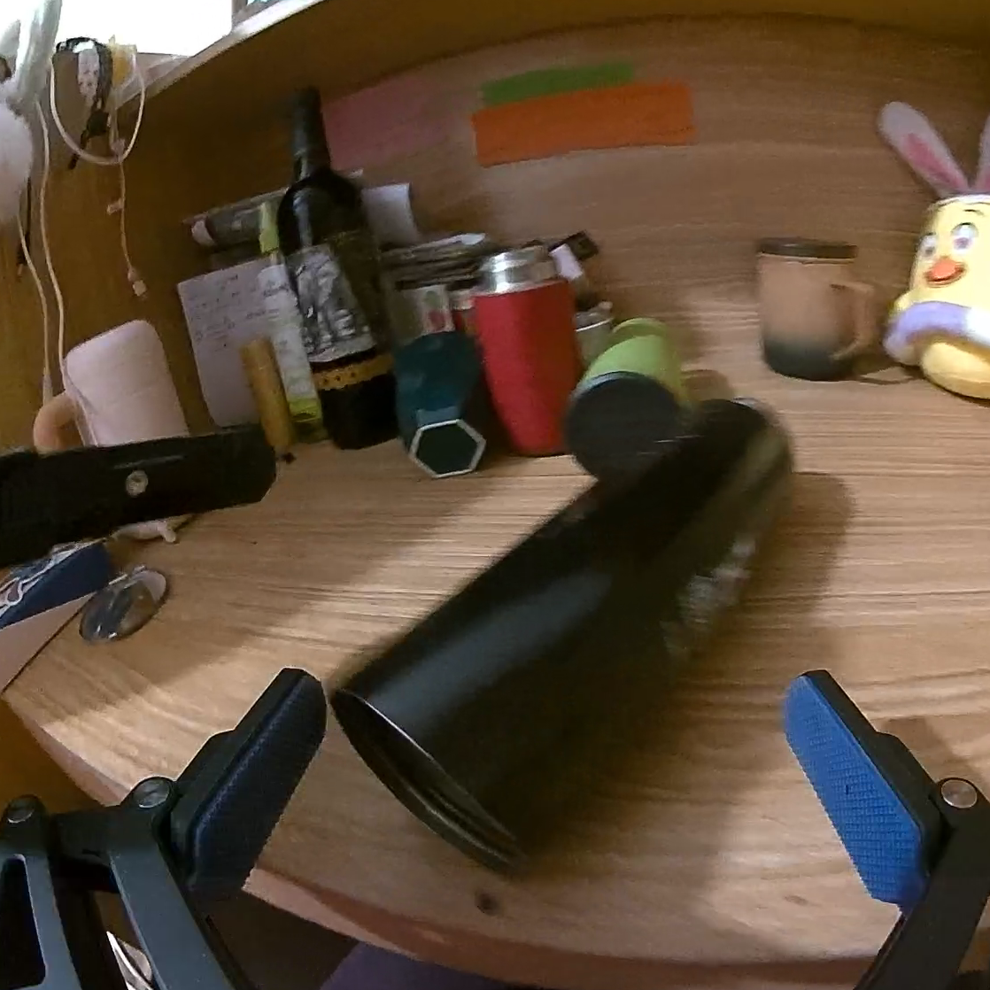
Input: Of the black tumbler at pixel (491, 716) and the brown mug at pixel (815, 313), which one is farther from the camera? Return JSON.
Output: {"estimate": "brown mug"}
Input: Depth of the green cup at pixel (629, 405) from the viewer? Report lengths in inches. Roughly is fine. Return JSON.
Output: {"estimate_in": 11}
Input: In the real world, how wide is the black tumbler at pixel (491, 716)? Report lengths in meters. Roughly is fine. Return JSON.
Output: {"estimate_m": 0.06}
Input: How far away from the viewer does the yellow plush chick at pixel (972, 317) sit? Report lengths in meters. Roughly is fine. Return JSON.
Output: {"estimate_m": 0.28}
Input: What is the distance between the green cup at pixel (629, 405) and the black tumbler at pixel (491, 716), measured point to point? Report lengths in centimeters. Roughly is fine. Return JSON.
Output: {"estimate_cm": 20}
